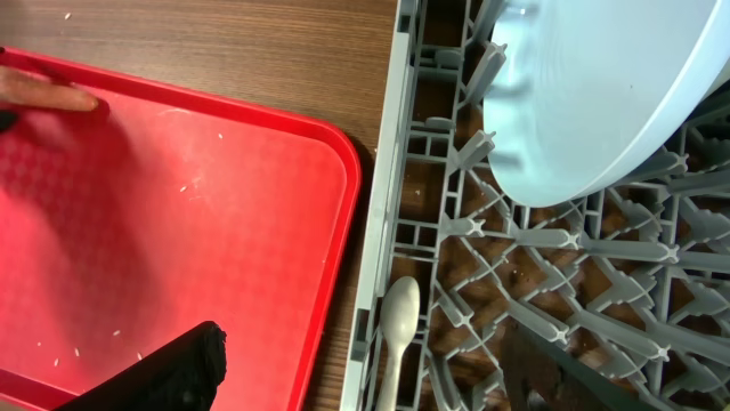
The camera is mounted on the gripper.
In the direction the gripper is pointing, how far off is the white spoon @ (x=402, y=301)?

Approx. 14.5 cm

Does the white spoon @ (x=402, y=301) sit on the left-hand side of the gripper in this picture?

No

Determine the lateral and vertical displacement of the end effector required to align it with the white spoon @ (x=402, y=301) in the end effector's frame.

2.9 cm to the right / 10.6 cm down

